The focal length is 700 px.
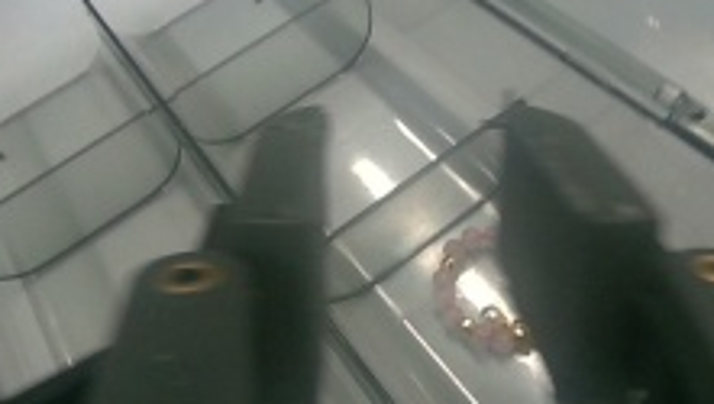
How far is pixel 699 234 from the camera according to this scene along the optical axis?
0.139 meters

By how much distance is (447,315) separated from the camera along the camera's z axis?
147 millimetres

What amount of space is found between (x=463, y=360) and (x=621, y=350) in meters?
0.067

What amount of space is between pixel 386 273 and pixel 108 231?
0.073 m

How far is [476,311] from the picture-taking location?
146mm

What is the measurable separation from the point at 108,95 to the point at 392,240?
102 mm

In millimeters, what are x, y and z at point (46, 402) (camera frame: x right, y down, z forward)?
(-28, 18, 63)

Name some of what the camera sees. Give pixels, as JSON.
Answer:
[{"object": "bead bracelet", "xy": [473, 295]}]

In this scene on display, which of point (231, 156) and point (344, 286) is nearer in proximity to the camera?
point (344, 286)

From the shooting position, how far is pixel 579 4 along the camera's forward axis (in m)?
0.190

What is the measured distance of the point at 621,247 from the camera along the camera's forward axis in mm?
74

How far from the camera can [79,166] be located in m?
0.163

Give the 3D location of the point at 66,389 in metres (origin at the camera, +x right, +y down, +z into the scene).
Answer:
(-0.026, 0.017, 0.064)

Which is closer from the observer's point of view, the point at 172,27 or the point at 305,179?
the point at 305,179

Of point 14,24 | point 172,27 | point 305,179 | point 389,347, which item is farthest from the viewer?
point 172,27

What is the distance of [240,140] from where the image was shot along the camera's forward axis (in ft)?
0.611

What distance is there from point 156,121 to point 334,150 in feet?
0.144

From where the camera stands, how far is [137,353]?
6.2 cm
